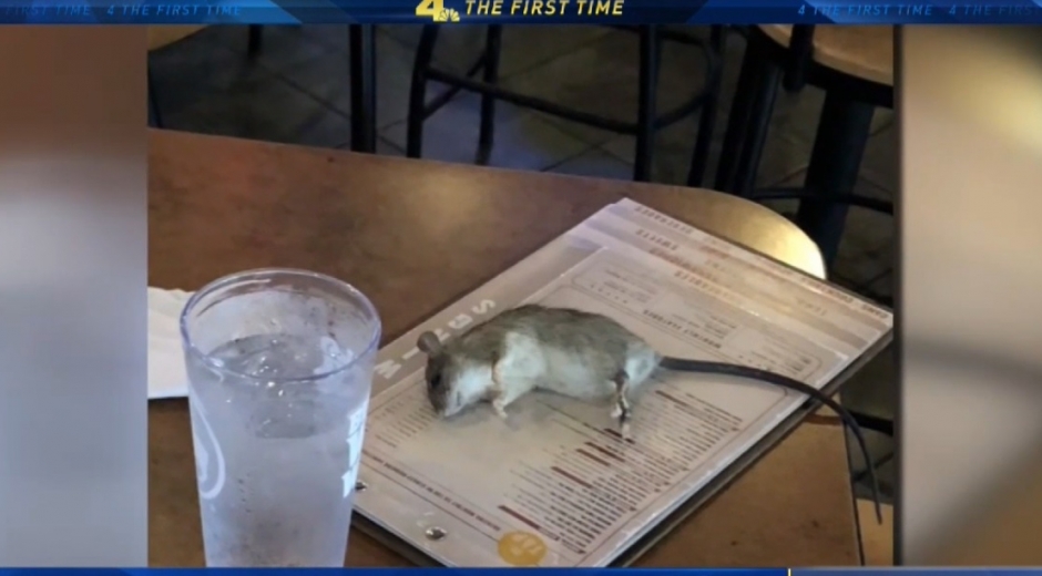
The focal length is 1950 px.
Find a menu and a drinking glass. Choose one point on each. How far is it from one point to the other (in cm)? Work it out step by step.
Menu: pixel (581, 444), depth ≈ 101.2 cm
Drinking glass: pixel (278, 413), depth ≈ 89.4 cm
Difference across the image ≈ 14.4 cm
Depth difference = 101.2 − 89.4 = 11.8 cm
Distance = √(difference across the image² + depth difference²) = √(14.4² + 11.8²) = 18.6 cm
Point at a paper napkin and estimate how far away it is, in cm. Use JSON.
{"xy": [166, 343], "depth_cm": 109.4}
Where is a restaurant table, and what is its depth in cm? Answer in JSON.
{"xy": [431, 269], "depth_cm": 114.9}
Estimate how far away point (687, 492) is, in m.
0.989
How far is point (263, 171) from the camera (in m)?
1.233
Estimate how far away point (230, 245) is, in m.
1.162
